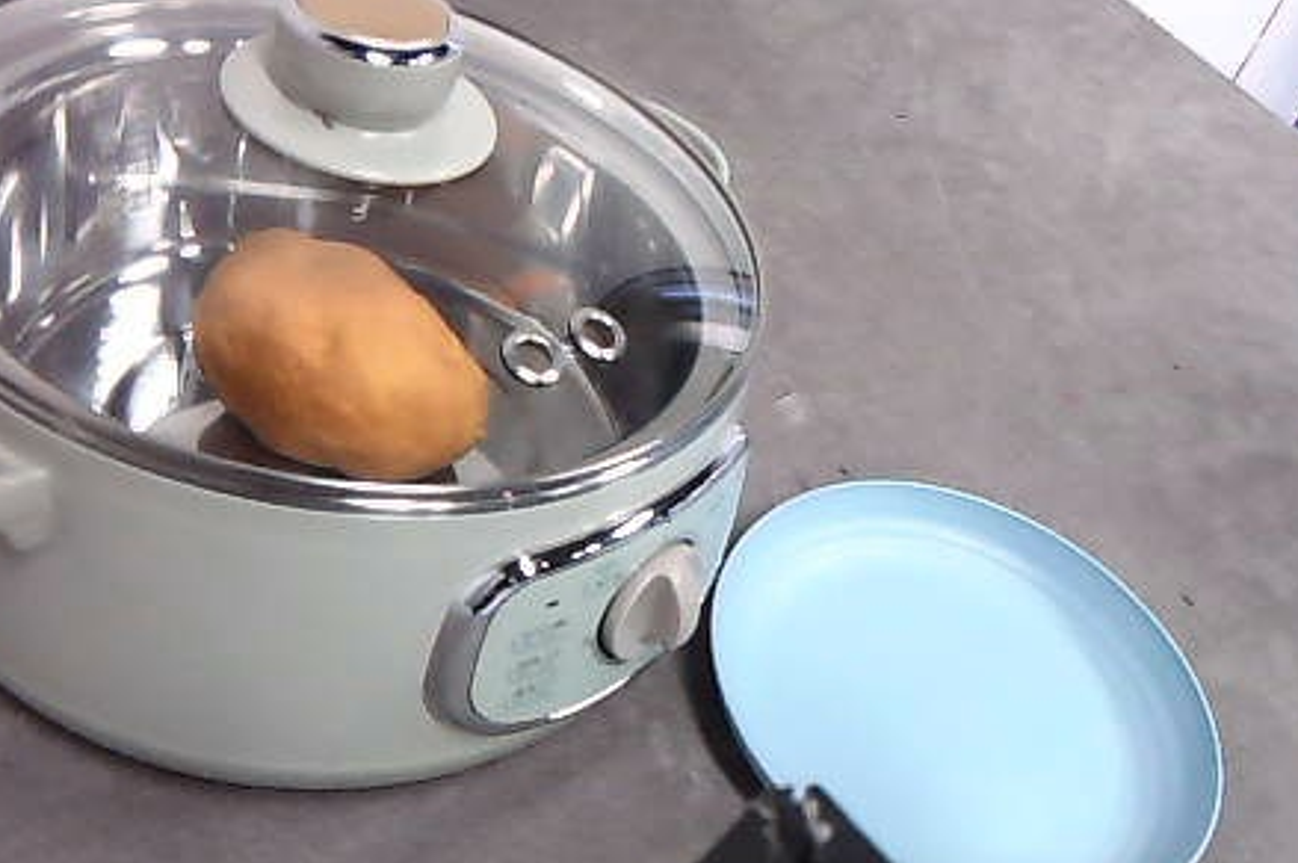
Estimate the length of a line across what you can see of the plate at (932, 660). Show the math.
Physical size ≈ 20.0 cm
Edge pixels: (748, 536), (1195, 861)
Size in the image = √((1195 - 748)² + (861 - 536)²) = 553 px
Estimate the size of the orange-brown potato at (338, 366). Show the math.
Physical size ≈ 8.4 cm
Edge pixels: (231, 259), (440, 468)
Size in the image = √((440 - 231)² + (468 - 259)²) = 296 px
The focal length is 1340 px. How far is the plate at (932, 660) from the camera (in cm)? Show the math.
Depth = focal length × physical size / size in the image = 1340 × 20.0 / 553 = 48.5 cm
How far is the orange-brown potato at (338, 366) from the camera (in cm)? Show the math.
Depth = focal length × physical size / size in the image = 1340 × 8.4 / 296 = 38.0 cm
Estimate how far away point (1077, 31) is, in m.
1.037
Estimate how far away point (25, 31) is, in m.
0.380
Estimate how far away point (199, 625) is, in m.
0.327
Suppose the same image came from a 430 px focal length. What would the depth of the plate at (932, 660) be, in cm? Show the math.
Depth = focal length × physical size / size in the image = 430 × 20.0 / 553 = 15.6 cm
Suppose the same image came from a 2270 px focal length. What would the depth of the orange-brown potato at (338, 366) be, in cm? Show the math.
Depth = focal length × physical size / size in the image = 2270 × 8.4 / 296 = 64.4 cm
